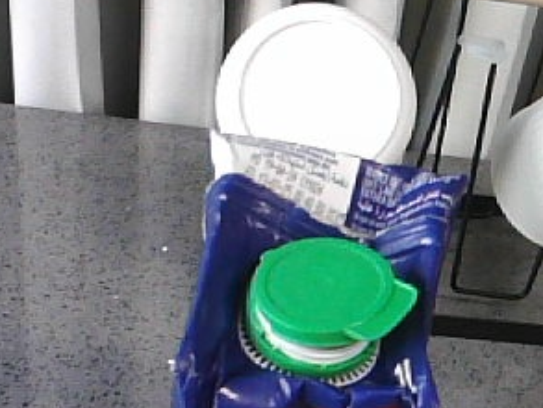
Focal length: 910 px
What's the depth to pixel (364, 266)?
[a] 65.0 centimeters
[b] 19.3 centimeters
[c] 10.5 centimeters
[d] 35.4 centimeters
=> [b] 19.3 centimeters
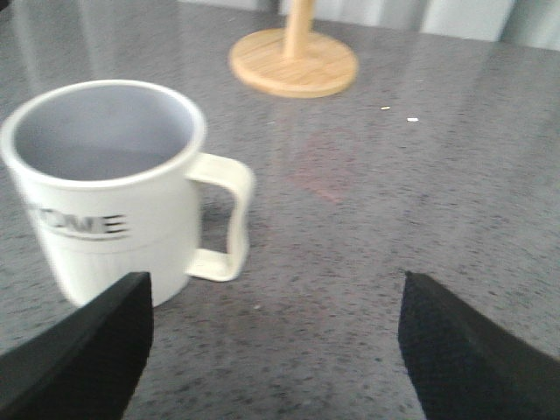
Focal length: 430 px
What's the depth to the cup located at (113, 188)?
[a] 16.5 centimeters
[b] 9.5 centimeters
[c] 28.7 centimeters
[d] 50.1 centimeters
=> [a] 16.5 centimeters
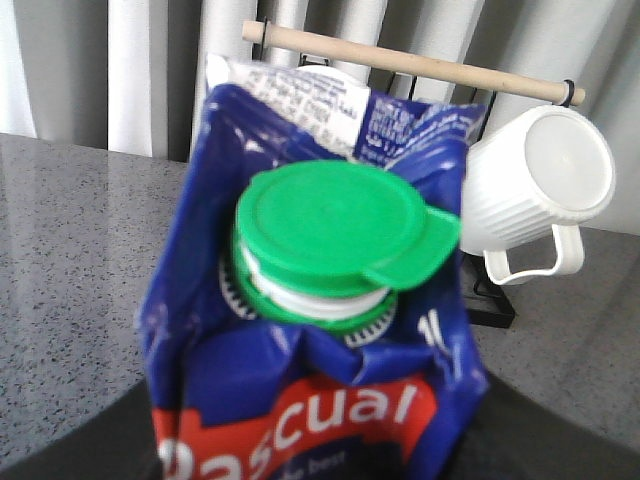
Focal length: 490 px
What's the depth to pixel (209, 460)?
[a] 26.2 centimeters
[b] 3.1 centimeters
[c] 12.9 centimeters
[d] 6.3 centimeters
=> [d] 6.3 centimeters
